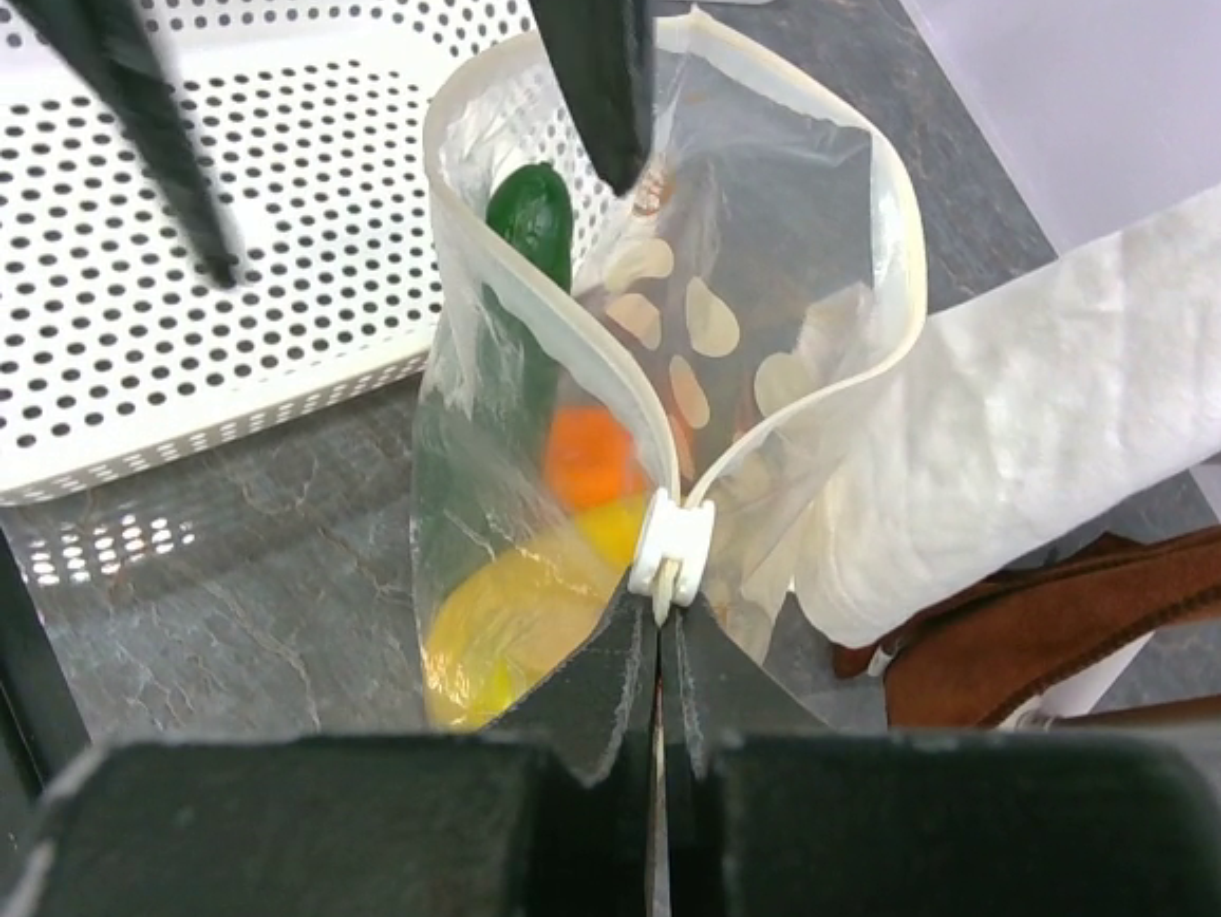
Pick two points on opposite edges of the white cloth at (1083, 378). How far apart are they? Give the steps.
True span ≈ 5.0 cm
Edges: (1028, 276), (1142, 486)
Span in the image = √((1142 − 1028)² + (486 − 276)²) = 239 px
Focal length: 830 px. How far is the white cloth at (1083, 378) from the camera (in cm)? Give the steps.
Distance from the camera = focal length × true span ÷ span in the image = 830 × 5.0 ÷ 239 = 17.4 cm
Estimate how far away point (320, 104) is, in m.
0.425
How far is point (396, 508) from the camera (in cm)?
37.8
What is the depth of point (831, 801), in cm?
3.3
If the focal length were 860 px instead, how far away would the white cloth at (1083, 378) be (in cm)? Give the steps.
Distance from the camera = focal length × true span ÷ span in the image = 860 × 5.0 ÷ 239 = 18.0 cm
